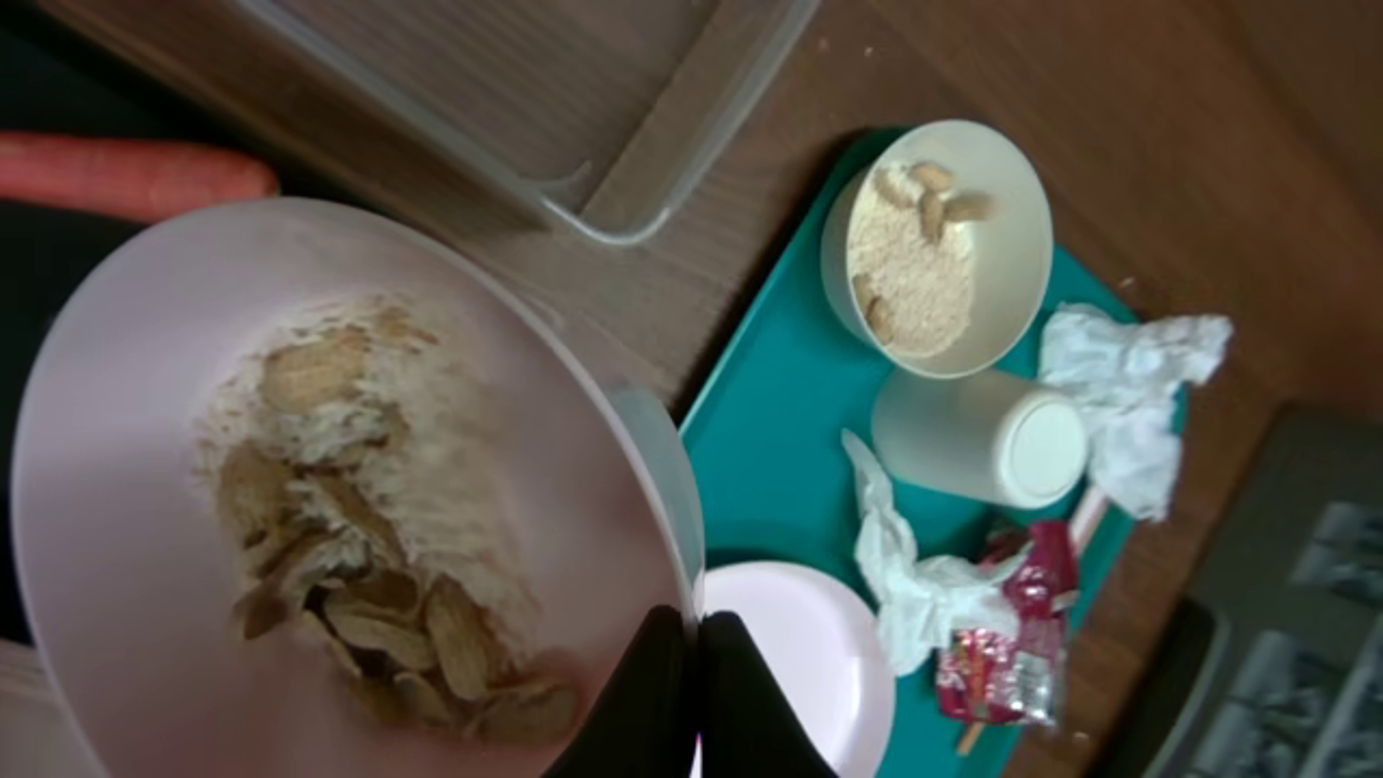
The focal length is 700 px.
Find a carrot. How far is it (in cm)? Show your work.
Location: (126, 180)
Edges: (135, 219), (140, 141)
Size in the image = sqrt((140 - 135)**2 + (219 - 141)**2) = 78 px
Physical size ~ 2.6 cm
Depth = focal length * physical size / size in the image = 700 * 2.6 / 78 = 23.3 cm
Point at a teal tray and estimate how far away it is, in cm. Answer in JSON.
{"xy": [794, 381], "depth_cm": 36.4}
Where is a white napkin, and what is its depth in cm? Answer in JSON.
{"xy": [1120, 366], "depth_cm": 40.6}
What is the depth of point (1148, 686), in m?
0.49
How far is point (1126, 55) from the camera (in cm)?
41.3
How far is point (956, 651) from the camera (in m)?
0.41
